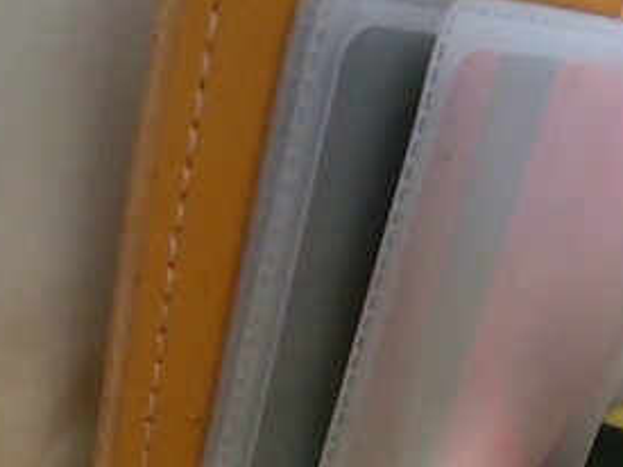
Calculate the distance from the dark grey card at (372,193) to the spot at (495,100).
approx. 0.6 inches
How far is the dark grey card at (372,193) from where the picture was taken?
approx. 3.3 inches
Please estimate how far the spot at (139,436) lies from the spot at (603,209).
approx. 2.5 inches
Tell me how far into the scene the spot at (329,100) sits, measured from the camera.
approx. 3.0 inches
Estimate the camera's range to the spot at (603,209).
approx. 4.3 inches
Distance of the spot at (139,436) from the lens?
approx. 3.1 inches
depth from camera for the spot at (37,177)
approx. 2.8 inches
